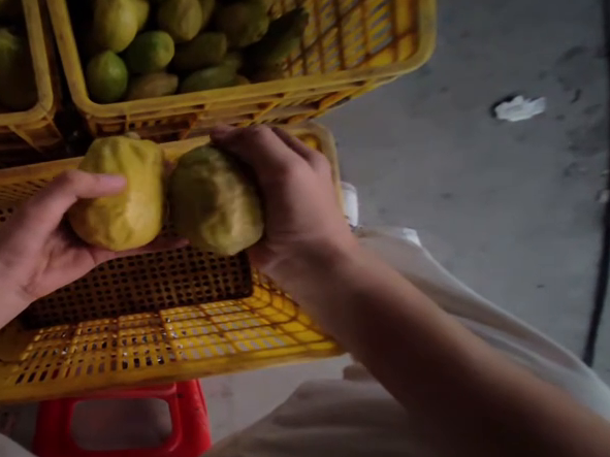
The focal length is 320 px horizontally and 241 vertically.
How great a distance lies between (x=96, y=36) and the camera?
37.2cm

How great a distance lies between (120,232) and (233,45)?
18.85 inches

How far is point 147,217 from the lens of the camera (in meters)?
0.17

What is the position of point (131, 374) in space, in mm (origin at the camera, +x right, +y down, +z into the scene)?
(-178, 229, 326)

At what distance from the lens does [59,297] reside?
463mm

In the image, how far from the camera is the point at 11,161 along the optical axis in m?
0.38

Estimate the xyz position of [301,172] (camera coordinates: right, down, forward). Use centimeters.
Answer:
(-0.2, -3.5, 18.1)

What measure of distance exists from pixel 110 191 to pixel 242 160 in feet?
0.23

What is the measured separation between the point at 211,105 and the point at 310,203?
0.801ft

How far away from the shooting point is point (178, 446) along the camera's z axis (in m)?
0.40

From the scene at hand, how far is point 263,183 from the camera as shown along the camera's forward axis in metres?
0.18

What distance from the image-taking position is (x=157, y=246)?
21.1 cm

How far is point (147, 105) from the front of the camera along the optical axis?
30.7cm

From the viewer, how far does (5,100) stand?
0.909 feet

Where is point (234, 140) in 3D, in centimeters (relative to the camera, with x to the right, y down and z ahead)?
(-3.3, -6.1, 17.9)

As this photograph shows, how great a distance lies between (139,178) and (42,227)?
63mm

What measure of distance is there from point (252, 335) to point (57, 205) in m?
0.40
